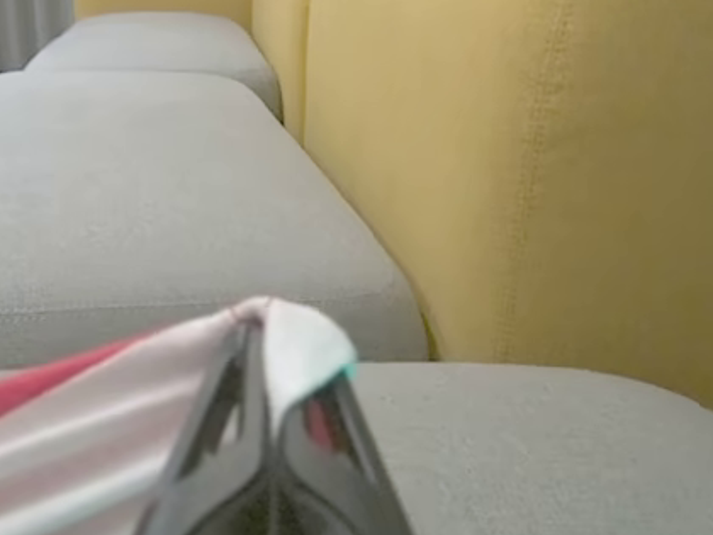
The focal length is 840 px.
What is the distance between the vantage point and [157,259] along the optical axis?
0.709 meters

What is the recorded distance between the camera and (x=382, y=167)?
3.207 ft

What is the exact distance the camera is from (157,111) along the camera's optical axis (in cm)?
119.5

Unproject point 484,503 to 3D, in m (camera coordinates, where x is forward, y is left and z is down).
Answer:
(0.388, -0.058, 0.108)

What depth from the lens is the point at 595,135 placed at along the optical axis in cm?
61.8

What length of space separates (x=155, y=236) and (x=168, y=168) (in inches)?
8.15

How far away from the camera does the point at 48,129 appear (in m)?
1.037

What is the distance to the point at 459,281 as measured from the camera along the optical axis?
2.375 ft

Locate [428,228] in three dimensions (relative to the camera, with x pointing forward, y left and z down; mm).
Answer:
(795, -66, -36)

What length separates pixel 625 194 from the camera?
2.082 feet

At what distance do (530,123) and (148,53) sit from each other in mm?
1405

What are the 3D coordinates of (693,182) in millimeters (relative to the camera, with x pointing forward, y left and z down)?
(638, -243, -62)

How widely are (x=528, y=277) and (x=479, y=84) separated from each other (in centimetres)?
16.0

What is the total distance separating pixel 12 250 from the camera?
690 millimetres

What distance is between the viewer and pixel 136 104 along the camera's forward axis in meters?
1.228

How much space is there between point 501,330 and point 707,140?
0.667ft

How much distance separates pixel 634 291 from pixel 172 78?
1049 mm

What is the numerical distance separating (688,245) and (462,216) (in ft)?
0.562
